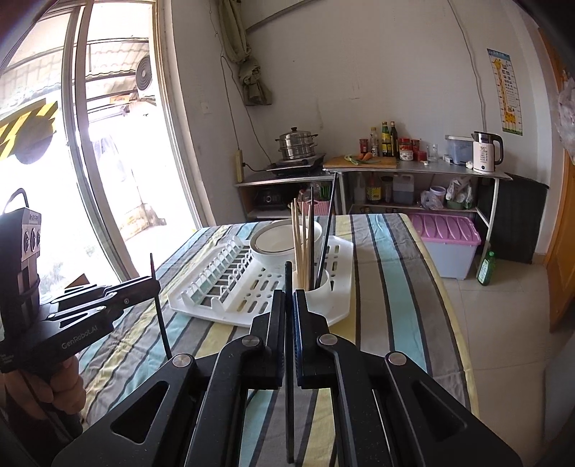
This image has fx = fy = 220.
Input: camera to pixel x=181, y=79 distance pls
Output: roughly 0.96 m
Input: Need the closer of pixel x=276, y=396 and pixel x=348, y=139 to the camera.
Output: pixel x=276, y=396
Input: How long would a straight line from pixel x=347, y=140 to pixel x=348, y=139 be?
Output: roughly 0.01 m
